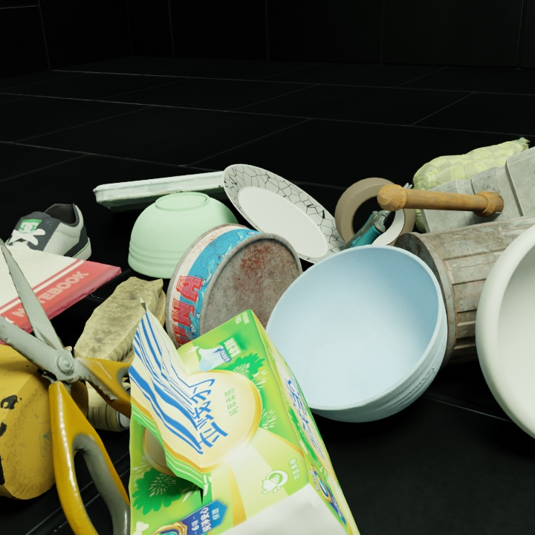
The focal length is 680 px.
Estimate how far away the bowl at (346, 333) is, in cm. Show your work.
Edge pixels: (266, 331), (447, 331)
True size: about 14.5 cm
Size in the image = 447 - 266 = 181 px
Distance from the camera = focal length * true size / size in the image = 680 * 14.5 / 181 = 54.5 cm
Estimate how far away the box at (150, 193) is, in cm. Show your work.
Edge pixels: (96, 199), (223, 184)
True size: about 18.0 cm
Size in the image = sqrt((223 - 96)^2 + (199 - 184)^2) = 128 px
Distance from the camera = focal length * true size / size in the image = 680 * 18.0 / 128 = 95.6 cm
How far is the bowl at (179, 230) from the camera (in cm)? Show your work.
Edge pixels: (131, 268), (216, 199)
True size: about 13.6 cm
Size in the image = sqrt((216 - 131)^2 + (268 - 199)^2) = 109 px
Distance from the camera = focal length * true size / size in the image = 680 * 13.6 / 109 = 84.8 cm
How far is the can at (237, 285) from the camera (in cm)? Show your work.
Edge pixels: (171, 276), (299, 275)
True size: about 11.1 cm
Size in the image = sqrt((299 - 171)^2 + (276 - 275)^2) = 128 px
Distance from the camera = focal length * true size / size in the image = 680 * 11.1 / 128 = 59.0 cm
